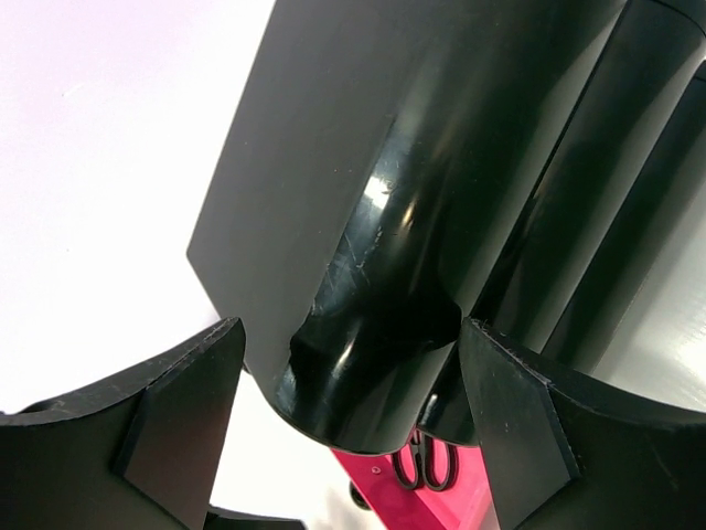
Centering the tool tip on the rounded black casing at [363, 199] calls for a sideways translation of 0.4 centimeters to the right.
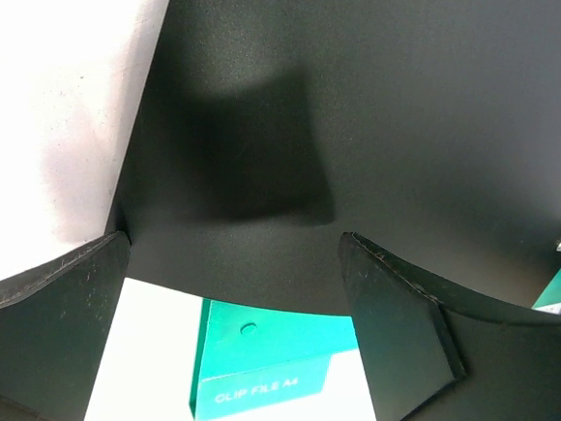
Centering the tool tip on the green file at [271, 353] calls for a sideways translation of 1.9 centimeters to the right.
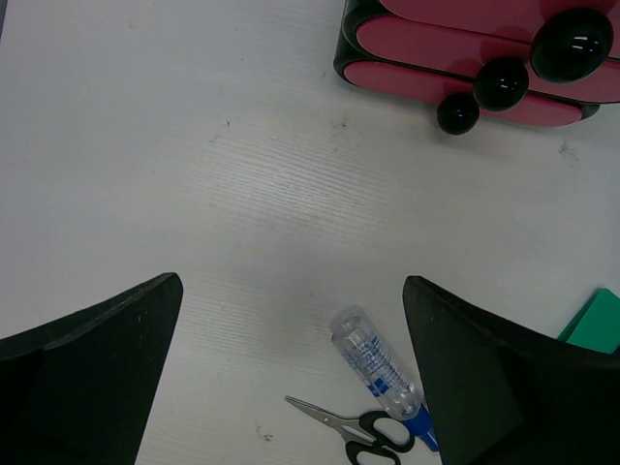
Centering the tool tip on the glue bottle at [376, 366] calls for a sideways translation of 6.1 centimeters to the right.
